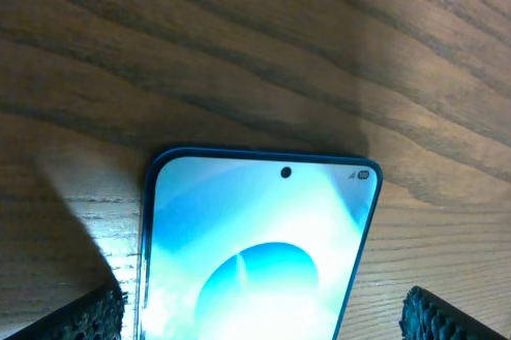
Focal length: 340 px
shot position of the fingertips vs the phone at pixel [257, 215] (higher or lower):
lower
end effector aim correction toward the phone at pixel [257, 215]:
0cm to the left / 2cm up
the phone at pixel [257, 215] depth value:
10cm
